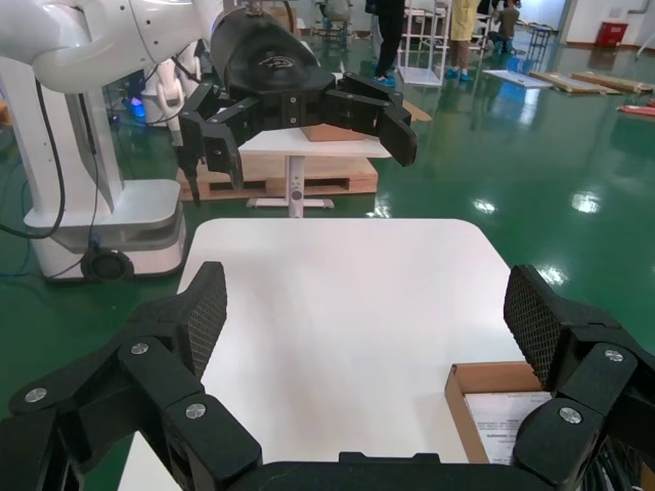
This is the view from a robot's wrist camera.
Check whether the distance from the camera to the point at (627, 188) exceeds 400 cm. No
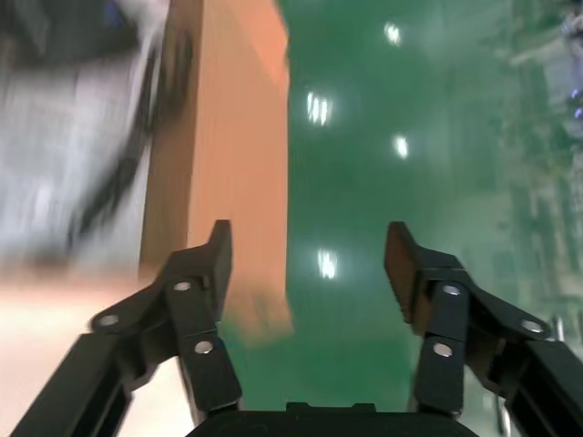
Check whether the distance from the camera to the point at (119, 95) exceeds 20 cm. Yes
